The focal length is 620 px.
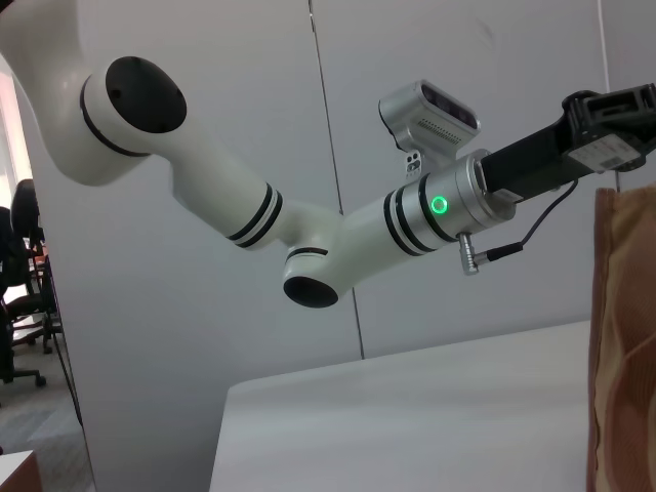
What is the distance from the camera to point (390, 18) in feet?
2.69

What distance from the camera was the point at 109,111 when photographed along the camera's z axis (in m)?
0.44

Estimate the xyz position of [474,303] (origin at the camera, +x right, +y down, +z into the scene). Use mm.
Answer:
(196, 80, 878)

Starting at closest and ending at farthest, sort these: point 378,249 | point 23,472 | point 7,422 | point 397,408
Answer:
point 378,249 < point 397,408 < point 23,472 < point 7,422

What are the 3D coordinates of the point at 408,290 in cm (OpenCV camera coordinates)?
(10.3, 6.1, 86.6)

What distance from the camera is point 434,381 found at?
728 mm

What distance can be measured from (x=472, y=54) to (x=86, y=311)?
616 millimetres

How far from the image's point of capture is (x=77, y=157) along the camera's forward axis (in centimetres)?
46.0

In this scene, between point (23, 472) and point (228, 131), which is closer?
point (228, 131)

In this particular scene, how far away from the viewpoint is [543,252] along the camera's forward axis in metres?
0.88

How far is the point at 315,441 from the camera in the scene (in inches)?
24.02

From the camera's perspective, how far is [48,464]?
2.16m

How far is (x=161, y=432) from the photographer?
856mm

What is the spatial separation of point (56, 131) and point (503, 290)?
0.63 meters

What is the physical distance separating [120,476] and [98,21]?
60.1 cm

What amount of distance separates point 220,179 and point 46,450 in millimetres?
2189

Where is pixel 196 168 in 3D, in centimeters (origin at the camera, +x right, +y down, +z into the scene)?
(-10.7, -6.1, 48.1)

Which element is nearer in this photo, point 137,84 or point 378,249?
point 137,84

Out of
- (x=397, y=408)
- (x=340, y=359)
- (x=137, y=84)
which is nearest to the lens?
(x=137, y=84)

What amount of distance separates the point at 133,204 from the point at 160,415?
289mm

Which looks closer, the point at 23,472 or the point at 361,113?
the point at 361,113

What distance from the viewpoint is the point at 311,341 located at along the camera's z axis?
33.94 inches

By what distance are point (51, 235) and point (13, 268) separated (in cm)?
260.5
